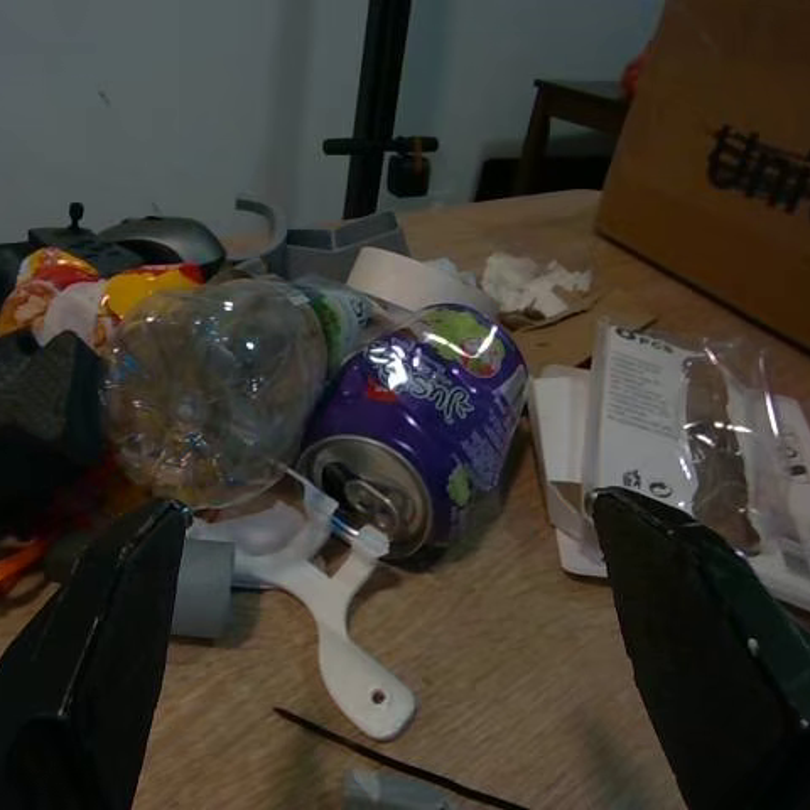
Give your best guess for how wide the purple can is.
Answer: 70 millimetres
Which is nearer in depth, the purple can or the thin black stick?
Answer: the thin black stick
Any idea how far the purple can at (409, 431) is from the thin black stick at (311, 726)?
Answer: 95 millimetres
